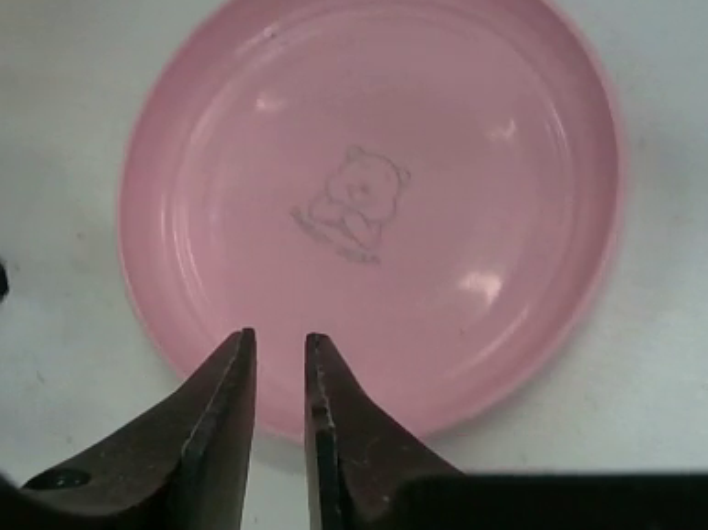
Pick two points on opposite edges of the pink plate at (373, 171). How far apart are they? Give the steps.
True size ≈ 20.5 cm
Edge pixels: (119, 198), (623, 183)
Apparent size = sqrt((623 - 119)^2 + (198 - 183)^2) = 504 px
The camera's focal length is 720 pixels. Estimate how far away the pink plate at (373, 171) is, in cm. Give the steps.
Depth = focal length * true size / apparent size = 720 * 20.5 / 504 = 29.3 cm
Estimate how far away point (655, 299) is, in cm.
24.9
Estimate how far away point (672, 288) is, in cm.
24.8
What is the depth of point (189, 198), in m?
0.322
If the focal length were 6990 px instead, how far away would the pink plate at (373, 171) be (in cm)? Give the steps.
Depth = focal length * true size / apparent size = 6990 * 20.5 / 504 = 284.3 cm
